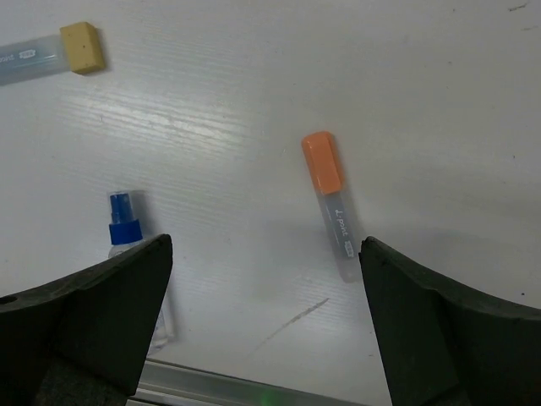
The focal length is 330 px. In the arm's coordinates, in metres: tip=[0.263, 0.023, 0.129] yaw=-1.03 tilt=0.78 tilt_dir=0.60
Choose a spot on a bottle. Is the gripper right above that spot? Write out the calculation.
Bottle: pixel (124, 227)
Going straight down, the gripper lands at: (280, 210)
Error right in the image ≈ -0.117 m
Error up in the image ≈ -0.011 m
Image right, in the arm's axes = (cos(yaw), sin(yaw)) = (cos(-1.03), sin(-1.03)) = (0.515, -0.857)
Image up, in the arm's axes = (-sin(yaw), cos(yaw)) = (0.857, 0.515)
Move = error right × image right + error up × image up = -0.117 × (0.515, -0.857) + (-0.011) × (0.857, 0.515) = (-0.070, 0.095) m
New position = tip + move = (0.263, 0.023) + (-0.070, 0.095) = (0.193, 0.118) m
Distance to move = √((-0.070)² + 0.095²) = 0.118 m
Lined up (within 0.02 m)? 0.118 ≥ 0.02, so no
